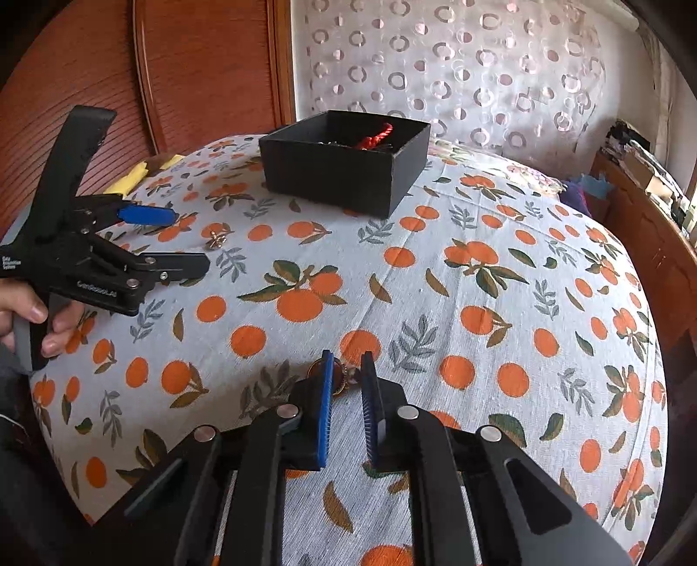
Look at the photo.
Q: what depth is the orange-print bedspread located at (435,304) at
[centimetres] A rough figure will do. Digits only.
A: 15
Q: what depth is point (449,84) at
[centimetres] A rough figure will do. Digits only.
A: 138
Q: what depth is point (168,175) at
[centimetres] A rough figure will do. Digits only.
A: 32
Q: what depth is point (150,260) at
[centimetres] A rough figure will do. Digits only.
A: 13
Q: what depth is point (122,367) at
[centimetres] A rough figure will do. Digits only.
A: 12
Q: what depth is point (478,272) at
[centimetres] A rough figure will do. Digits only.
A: 17
